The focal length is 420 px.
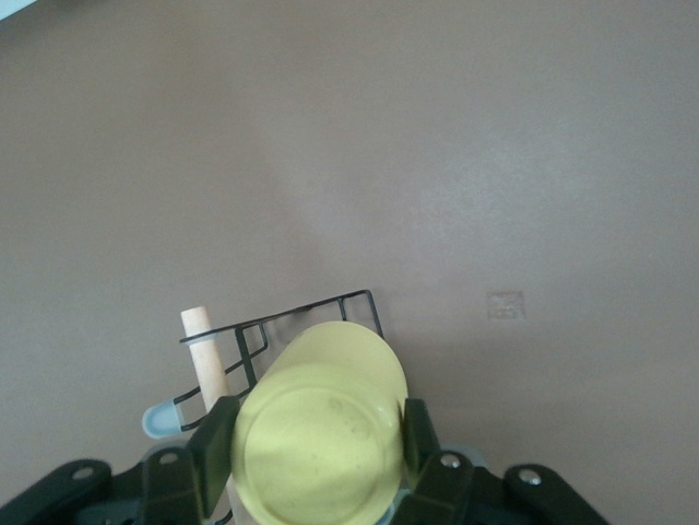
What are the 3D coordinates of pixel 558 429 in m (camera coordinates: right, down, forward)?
(0.167, 0.133, 0.339)

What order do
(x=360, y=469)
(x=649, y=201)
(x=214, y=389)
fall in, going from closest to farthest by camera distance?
(x=360, y=469) → (x=214, y=389) → (x=649, y=201)

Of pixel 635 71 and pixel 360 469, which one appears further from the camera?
pixel 635 71

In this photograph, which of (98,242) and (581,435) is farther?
(98,242)

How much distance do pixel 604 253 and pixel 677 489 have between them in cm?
18.6

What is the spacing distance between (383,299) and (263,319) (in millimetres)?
112

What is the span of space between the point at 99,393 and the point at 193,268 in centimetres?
16.8

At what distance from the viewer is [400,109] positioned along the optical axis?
1.224 ft

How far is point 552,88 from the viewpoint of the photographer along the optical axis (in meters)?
0.346

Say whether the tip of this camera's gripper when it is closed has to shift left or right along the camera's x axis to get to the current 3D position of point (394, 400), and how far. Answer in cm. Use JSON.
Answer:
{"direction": "right", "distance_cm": 2.5}

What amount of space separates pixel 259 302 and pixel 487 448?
237 millimetres

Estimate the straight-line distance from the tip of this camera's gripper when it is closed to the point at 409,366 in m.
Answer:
0.213

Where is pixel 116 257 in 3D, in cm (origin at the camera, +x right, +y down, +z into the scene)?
(-24.3, -0.7, 43.3)

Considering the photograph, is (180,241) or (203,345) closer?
(203,345)

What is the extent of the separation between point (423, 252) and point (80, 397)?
0.384m

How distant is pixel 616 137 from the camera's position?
335 mm

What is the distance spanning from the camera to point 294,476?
0.129 metres

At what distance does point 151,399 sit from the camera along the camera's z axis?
420 millimetres

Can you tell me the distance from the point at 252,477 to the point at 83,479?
0.047m

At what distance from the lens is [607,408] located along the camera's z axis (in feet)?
1.087

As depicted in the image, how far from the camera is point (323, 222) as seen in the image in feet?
1.266

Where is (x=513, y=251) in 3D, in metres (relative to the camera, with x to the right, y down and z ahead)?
(0.134, -0.011, 0.350)

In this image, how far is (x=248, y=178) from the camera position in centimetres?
40.3

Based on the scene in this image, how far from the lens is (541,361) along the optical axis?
343mm

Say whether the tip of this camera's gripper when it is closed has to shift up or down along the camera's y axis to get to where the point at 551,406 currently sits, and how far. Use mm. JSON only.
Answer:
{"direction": "down", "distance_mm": 55}

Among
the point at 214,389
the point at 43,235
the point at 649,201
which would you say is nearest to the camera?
the point at 214,389

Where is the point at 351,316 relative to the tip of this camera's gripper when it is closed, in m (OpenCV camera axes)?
(0.010, -0.013, 0.213)
